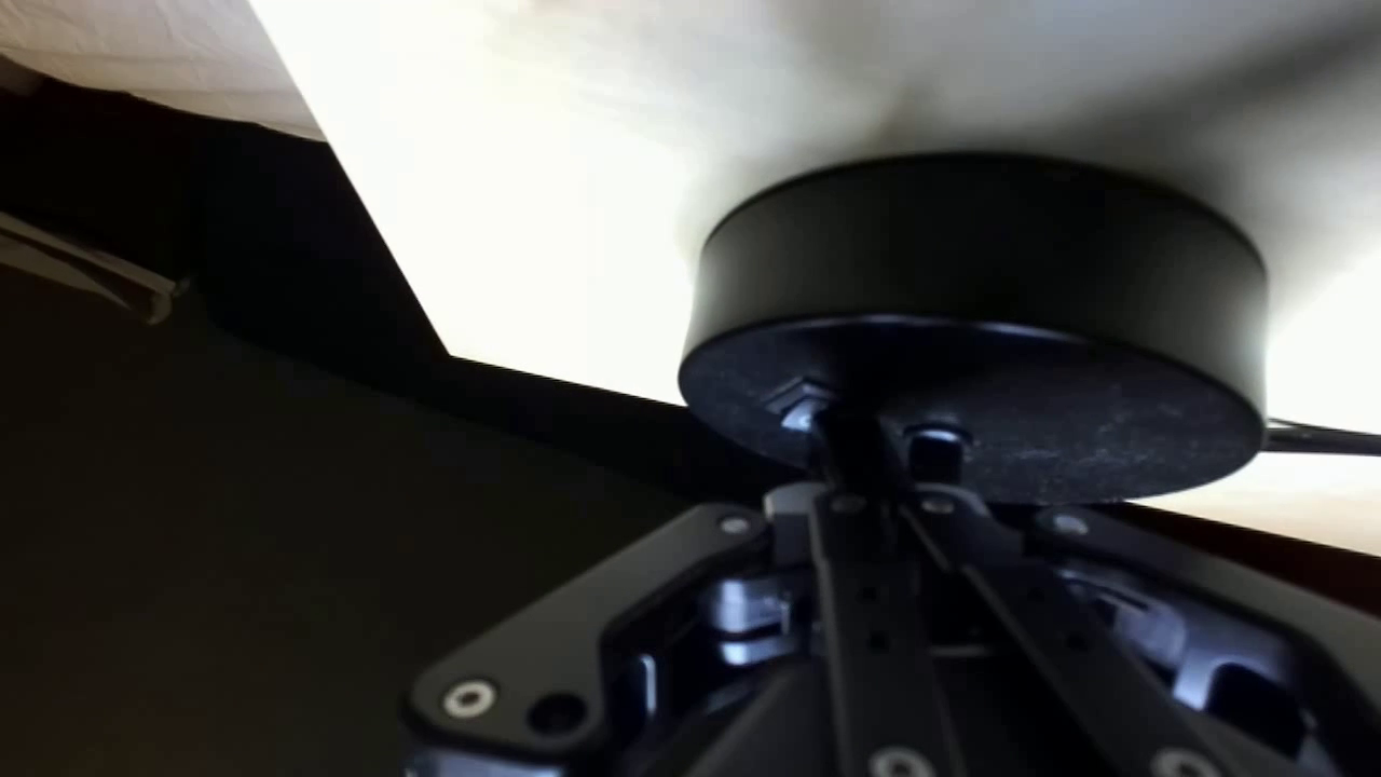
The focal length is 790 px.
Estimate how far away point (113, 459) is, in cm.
186.9
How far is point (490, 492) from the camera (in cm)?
221.6
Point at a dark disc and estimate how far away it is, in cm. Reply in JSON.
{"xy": [1009, 298], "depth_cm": 12.2}
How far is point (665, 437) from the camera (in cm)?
215.9
